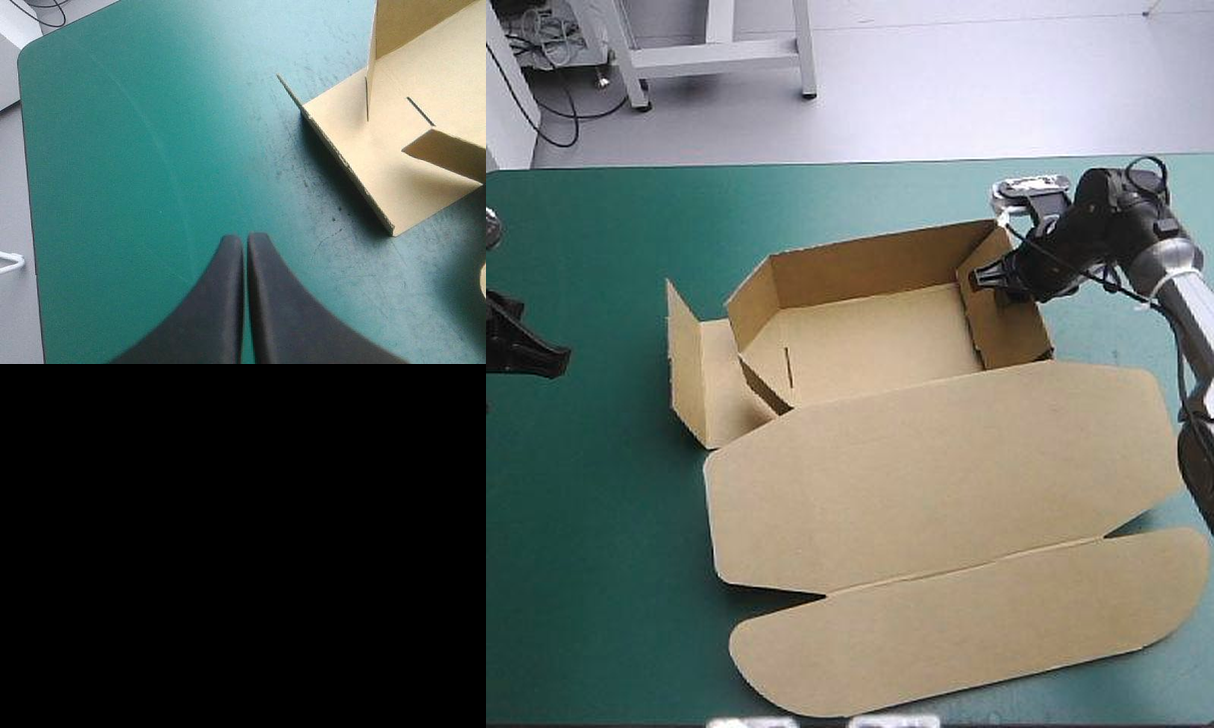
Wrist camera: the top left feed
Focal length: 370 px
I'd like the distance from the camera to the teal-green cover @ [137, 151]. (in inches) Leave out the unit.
19.1
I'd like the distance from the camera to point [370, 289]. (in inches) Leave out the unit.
14.4
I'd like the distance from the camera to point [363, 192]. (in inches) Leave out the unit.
14.8
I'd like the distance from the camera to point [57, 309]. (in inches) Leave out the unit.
17.3
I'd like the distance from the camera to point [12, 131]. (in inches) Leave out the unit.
65.1
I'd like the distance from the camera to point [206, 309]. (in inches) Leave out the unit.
3.0
